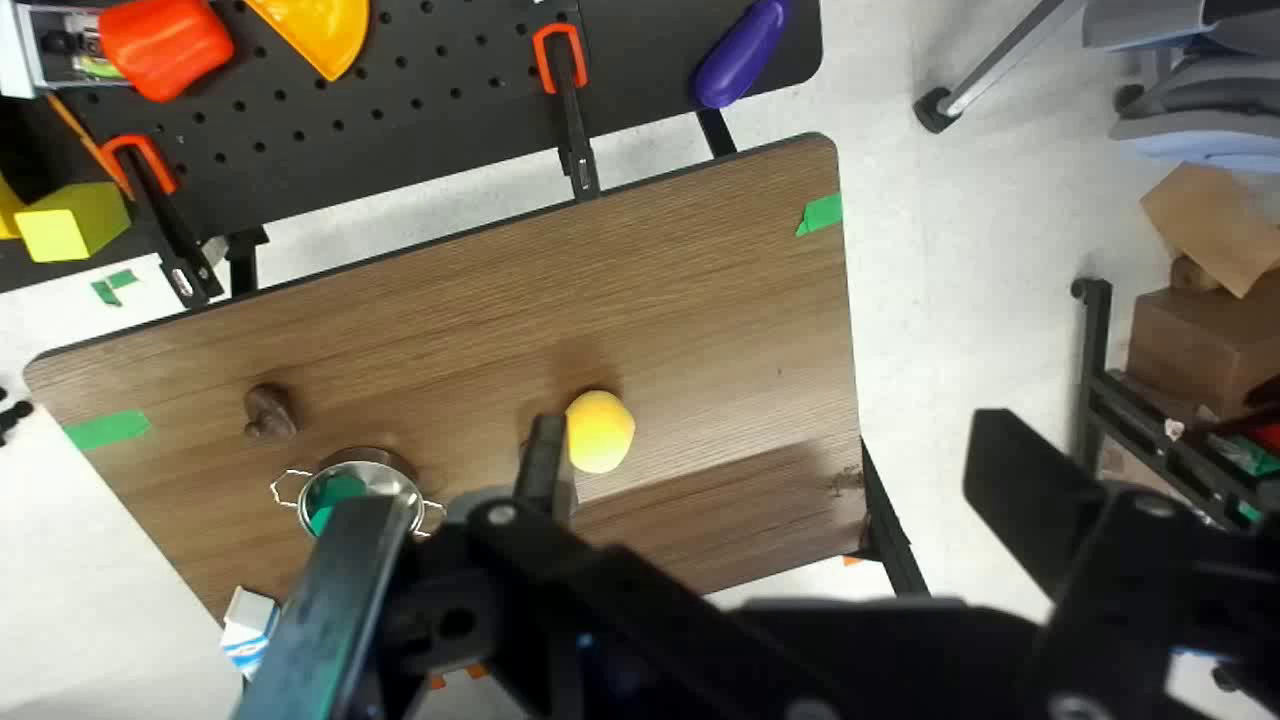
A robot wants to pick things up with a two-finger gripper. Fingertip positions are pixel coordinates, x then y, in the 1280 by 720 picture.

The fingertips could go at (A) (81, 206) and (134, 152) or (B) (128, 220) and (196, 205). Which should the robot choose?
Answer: B

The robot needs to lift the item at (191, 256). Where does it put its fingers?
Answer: [[135, 239], [202, 213]]

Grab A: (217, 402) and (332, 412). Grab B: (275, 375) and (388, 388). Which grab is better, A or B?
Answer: A

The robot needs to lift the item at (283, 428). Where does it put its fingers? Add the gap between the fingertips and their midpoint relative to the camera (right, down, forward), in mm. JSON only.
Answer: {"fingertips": [[238, 410], [313, 402]], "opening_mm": 56, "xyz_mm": [-285, 34, 571]}

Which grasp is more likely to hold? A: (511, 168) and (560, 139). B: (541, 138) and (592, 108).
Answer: B

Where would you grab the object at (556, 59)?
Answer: [[538, 130], [598, 116]]

